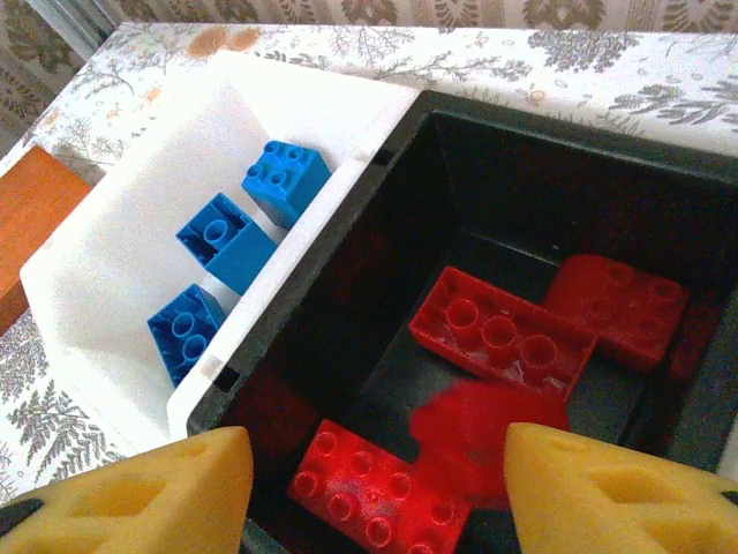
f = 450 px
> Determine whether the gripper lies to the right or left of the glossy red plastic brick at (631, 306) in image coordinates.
left
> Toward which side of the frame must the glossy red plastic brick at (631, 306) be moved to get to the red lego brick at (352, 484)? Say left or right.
left
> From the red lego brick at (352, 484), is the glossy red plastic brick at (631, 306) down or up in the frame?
up
